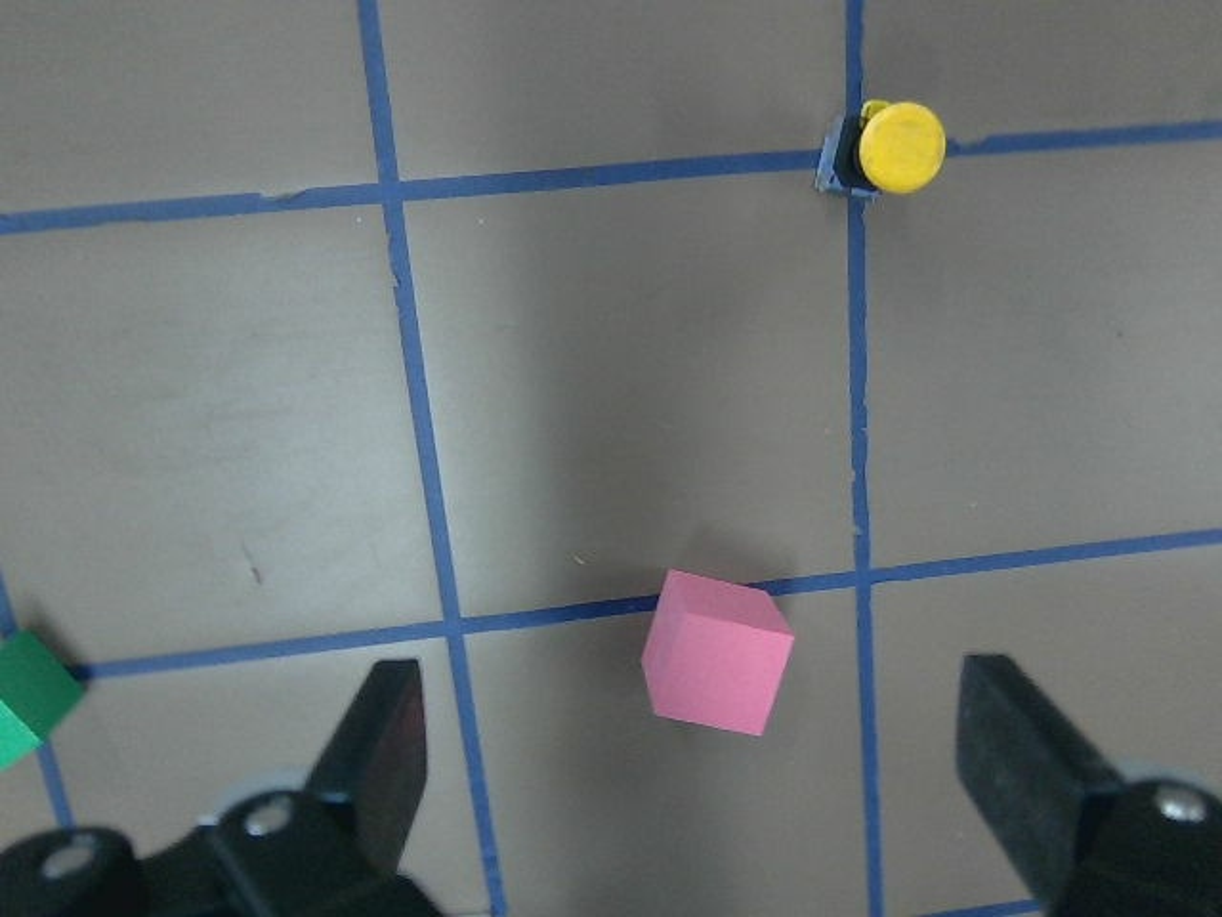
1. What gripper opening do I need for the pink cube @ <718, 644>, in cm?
Approximately 7.7 centimeters.
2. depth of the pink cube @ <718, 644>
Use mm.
455 millimeters or so.
